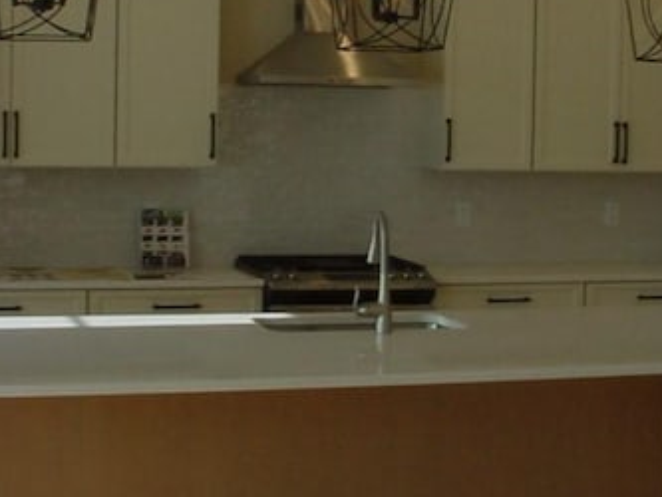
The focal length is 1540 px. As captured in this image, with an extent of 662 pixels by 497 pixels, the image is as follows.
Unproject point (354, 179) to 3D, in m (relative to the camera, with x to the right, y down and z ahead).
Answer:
(0.11, -0.32, 7.14)

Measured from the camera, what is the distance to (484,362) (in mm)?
4218

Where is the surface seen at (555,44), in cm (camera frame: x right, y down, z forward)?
(103, -93, 699)

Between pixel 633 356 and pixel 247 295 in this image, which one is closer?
pixel 633 356

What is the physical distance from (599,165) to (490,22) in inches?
33.4

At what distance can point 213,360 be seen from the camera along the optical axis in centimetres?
416

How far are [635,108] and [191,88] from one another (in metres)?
2.09

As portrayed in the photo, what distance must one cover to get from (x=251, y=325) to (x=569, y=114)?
107 inches

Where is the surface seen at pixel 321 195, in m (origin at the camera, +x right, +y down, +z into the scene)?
(-0.05, -0.24, 7.09)

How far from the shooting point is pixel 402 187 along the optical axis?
23.7 feet

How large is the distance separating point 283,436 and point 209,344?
37 cm

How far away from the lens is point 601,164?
279 inches

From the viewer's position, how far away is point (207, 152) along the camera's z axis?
6.58 metres

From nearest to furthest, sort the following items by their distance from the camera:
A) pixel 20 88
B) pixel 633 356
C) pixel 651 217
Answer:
pixel 633 356
pixel 20 88
pixel 651 217

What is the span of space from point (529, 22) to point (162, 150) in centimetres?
178

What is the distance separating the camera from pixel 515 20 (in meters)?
6.93

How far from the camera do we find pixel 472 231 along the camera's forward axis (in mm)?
7331

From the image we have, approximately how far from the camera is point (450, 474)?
4707mm

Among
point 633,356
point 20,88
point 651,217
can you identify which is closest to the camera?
point 633,356

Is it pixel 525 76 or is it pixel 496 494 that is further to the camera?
pixel 525 76

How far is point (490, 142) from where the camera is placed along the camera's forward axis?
22.8ft

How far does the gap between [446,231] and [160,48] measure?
169cm

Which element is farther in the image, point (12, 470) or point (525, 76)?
point (525, 76)
